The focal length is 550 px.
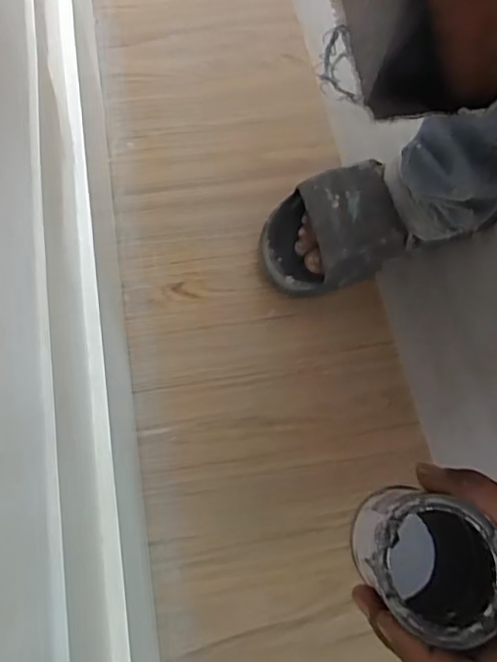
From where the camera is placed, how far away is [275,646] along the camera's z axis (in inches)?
20.43

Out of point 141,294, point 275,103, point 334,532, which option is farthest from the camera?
point 275,103

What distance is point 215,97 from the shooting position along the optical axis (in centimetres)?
67.9

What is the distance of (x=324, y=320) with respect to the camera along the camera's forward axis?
0.60 meters

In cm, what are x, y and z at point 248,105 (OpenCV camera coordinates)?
(0.1, -29.2, 67.4)

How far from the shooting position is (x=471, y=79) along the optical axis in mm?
380

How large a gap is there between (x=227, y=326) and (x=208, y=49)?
394 millimetres

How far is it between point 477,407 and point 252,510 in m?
0.25

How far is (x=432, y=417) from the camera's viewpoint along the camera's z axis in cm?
57.3

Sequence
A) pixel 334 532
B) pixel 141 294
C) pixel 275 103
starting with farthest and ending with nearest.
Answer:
pixel 275 103 > pixel 141 294 > pixel 334 532

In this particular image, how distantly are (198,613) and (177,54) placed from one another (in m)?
0.65

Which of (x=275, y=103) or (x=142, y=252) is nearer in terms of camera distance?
(x=142, y=252)

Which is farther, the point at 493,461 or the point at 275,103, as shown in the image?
the point at 275,103

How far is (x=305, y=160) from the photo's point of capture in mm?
653

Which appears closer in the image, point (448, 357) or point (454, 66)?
point (454, 66)

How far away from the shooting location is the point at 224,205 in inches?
24.92

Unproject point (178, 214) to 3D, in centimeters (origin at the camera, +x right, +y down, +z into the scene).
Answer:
(-8.2, -13.7, 62.3)

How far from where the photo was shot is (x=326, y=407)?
578 mm

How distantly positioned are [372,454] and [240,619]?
187mm

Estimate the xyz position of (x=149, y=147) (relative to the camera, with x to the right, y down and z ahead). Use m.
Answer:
(-0.123, -0.228, 0.646)

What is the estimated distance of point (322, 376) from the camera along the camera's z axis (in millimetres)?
585

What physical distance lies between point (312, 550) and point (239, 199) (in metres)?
0.37

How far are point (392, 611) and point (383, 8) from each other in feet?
1.17
